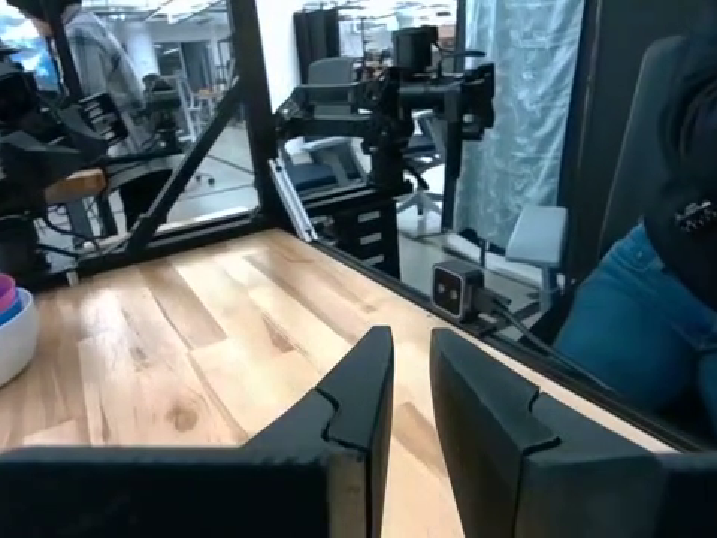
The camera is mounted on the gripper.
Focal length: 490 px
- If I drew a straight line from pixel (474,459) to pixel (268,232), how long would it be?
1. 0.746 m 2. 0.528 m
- 1
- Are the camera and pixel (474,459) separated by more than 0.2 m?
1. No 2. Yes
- 1
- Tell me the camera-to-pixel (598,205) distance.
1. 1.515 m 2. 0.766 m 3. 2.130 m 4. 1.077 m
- 3
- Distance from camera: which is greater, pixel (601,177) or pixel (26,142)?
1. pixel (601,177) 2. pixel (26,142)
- 1
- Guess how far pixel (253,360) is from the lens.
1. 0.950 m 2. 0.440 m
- 2
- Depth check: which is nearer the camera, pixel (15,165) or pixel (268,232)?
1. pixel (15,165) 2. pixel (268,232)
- 1
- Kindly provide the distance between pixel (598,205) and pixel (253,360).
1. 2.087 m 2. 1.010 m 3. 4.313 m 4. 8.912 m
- 1
